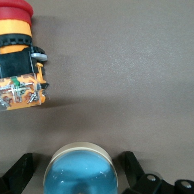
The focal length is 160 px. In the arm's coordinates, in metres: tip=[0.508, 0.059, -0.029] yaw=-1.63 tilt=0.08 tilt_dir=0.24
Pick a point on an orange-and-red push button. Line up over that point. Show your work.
Orange-and-red push button: at (14, 61)
Going straight down, the gripper lands at: (77, 155)
Gap right in the picture: about -0.039 m
Gap up in the picture: about 0.088 m
Picture right, in the arm's axes = (cos(yaw), sin(yaw)) = (cos(-1.63), sin(-1.63)) = (-0.059, -0.998)
Picture up, in the arm's axes = (-sin(yaw), cos(yaw)) = (0.998, -0.059)
Move = gap right * picture right + gap up * picture up = -0.039 * (-0.059, -0.998) + 0.088 * (0.998, -0.059) = (0.090, 0.034) m
New position = tip + move = (0.508, 0.059) + (0.090, 0.034) = (0.598, 0.093) m
Length of the move = sqrt(0.090^2 + 0.034^2) = 0.096 m
Lined up before the move (within 0.02 m)? 0.096 >= 0.02, so no
